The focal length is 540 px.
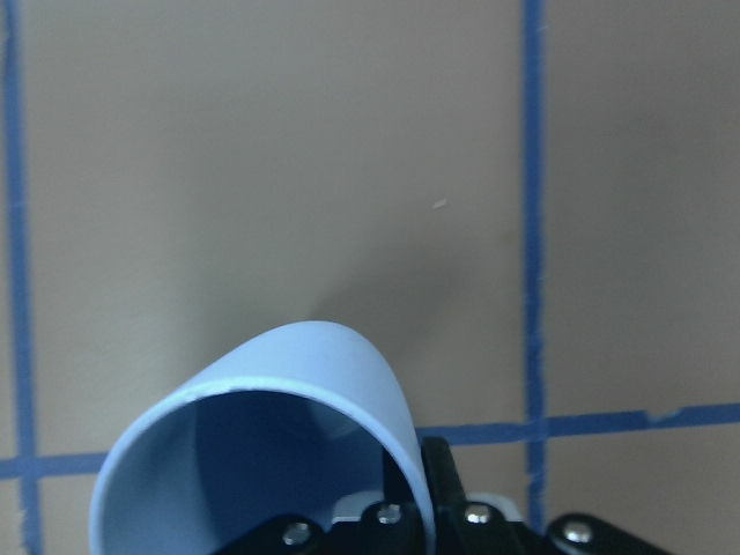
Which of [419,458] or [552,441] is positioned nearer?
[419,458]

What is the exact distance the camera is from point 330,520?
174mm

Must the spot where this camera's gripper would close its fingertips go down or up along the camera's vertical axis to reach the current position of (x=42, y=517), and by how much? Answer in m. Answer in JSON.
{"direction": "down", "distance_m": 0.055}

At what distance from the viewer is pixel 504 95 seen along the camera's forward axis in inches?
9.84

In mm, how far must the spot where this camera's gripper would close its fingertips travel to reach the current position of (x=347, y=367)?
37

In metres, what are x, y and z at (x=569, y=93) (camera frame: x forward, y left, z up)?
(0.251, -0.092, 0.087)

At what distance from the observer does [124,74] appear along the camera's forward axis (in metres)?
0.25

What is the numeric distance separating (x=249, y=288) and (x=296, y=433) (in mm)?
70

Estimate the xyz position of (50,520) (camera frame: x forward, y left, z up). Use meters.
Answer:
(0.253, 0.153, -0.114)

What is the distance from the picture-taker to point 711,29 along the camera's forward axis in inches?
9.87

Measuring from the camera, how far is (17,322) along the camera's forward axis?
249 millimetres

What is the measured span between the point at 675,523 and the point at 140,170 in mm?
305

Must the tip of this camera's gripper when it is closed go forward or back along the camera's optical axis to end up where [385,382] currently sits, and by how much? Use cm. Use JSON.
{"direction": "forward", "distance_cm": 4.0}

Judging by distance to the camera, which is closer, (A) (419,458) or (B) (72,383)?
(A) (419,458)

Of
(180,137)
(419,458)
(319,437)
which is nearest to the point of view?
(419,458)

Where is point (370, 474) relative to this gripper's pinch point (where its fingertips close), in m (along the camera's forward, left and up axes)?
(0.034, 0.013, -0.013)

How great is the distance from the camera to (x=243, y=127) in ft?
0.81

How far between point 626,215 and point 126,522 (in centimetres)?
23.5

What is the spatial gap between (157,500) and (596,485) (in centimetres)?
20.3

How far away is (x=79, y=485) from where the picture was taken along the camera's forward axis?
253 millimetres

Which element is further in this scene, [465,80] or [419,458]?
[465,80]

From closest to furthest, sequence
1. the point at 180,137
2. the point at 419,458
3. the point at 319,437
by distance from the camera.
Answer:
the point at 419,458 < the point at 319,437 < the point at 180,137

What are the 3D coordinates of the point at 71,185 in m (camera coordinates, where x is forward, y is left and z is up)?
(0.248, 0.140, 0.044)

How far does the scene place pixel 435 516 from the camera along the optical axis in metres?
0.12

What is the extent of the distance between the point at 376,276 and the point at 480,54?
0.11 meters

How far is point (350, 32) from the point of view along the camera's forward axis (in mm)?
248

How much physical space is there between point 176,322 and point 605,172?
213 mm
